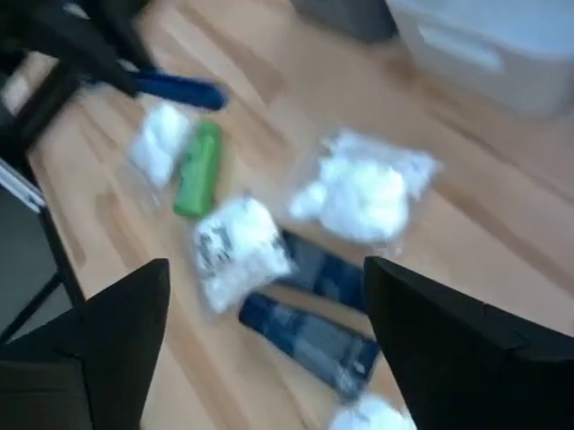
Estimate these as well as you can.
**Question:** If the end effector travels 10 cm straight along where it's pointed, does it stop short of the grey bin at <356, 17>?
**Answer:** Yes

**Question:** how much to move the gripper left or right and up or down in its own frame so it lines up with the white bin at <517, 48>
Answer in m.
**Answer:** Right: 0.136 m, up: 0.066 m

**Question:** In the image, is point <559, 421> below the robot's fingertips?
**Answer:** Yes

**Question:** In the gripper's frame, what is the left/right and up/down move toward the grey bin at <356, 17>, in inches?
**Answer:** Right: 3.2 in, up: 3.7 in

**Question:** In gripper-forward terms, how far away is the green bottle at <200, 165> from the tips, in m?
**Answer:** Approximately 0.264 m

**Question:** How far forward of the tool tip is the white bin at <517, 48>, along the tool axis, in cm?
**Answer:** Approximately 12.6 cm

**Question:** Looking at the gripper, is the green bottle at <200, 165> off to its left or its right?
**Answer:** Left

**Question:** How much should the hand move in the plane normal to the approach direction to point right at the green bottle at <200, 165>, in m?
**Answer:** Left: 0.047 m, down: 0.030 m

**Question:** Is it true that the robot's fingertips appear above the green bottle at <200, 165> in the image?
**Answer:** No

